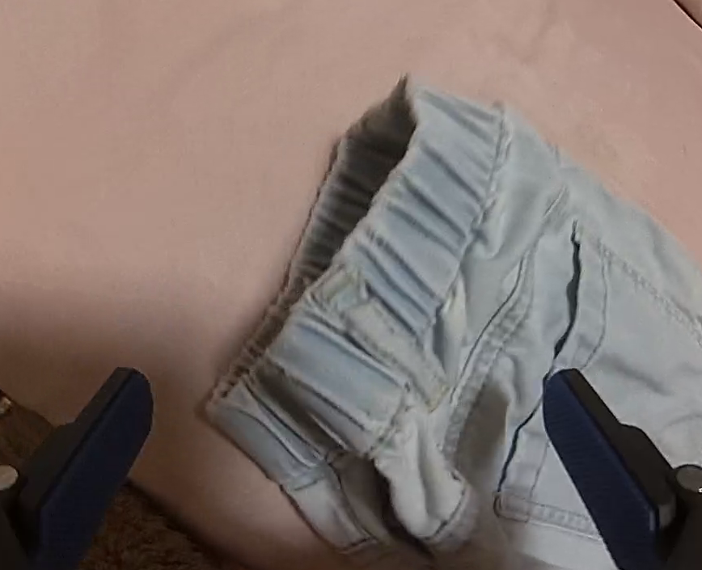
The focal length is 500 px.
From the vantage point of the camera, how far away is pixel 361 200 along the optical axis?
0.510 feet

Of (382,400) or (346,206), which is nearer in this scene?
(382,400)

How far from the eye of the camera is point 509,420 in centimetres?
12.4

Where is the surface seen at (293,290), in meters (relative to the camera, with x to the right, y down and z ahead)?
(-0.016, 0.002, 0.143)

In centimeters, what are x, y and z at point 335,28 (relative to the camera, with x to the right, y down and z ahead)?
(-0.7, -10.5, 18.6)

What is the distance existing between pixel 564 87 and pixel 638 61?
14.0 centimetres

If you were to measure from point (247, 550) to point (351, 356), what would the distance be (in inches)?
2.60

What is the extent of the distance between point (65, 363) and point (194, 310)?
0.129ft

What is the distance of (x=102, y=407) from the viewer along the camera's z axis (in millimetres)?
85

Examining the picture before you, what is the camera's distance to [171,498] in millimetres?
119

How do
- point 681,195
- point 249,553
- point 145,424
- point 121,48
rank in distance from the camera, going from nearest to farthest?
1. point 145,424
2. point 249,553
3. point 121,48
4. point 681,195

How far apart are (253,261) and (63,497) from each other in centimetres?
9.0

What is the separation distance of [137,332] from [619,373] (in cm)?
15.4

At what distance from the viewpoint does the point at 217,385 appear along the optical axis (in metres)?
0.128

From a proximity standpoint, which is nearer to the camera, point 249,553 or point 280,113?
point 249,553

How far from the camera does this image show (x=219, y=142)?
15.5 centimetres

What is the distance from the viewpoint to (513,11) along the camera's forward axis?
242 mm

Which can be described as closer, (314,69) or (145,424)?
(145,424)

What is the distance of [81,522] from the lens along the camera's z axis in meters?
0.070

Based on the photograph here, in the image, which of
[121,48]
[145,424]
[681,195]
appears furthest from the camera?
[681,195]

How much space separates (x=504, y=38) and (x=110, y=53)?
0.611 feet

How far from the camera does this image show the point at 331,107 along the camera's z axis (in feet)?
0.565

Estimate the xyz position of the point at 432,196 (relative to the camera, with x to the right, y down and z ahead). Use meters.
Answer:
(0.020, -0.021, 0.119)
